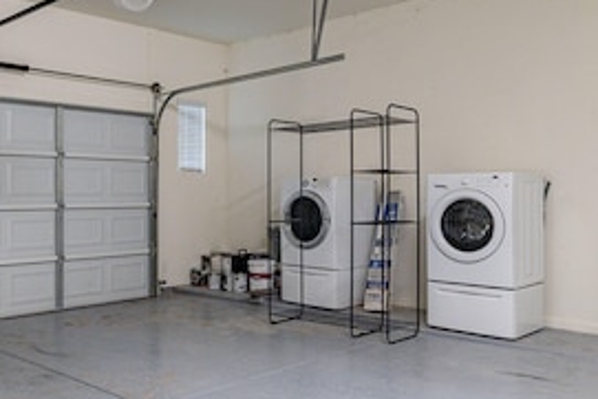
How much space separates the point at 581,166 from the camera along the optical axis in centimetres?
579

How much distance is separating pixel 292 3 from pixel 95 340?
12.6 feet

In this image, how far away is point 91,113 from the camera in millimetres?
6443

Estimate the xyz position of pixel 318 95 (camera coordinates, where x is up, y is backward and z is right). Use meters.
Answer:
(1.19, -7.34, 0.17)

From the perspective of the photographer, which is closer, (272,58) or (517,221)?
(517,221)

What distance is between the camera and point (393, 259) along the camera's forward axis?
6.73 m

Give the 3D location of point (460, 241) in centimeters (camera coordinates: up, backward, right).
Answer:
(-34, -556, 126)

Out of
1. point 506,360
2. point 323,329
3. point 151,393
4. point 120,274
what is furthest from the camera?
point 120,274

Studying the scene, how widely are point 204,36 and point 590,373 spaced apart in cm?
542

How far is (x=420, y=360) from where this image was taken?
4.77 m

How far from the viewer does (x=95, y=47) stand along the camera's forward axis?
6.56 m

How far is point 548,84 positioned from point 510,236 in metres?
1.50

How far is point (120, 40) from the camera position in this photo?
682cm

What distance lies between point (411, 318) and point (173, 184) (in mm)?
3066

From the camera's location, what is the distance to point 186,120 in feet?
25.4

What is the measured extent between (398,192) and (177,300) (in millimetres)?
2622

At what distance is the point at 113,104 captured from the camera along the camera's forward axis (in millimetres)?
6729

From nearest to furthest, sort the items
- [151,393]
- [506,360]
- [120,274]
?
[151,393] < [506,360] < [120,274]

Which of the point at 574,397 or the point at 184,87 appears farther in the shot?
the point at 184,87

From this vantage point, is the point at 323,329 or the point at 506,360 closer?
the point at 506,360

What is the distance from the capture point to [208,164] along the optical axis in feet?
25.9

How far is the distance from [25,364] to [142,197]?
10.0 ft

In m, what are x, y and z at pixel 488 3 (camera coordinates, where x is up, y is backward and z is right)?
(1.81, -6.16, 1.66)
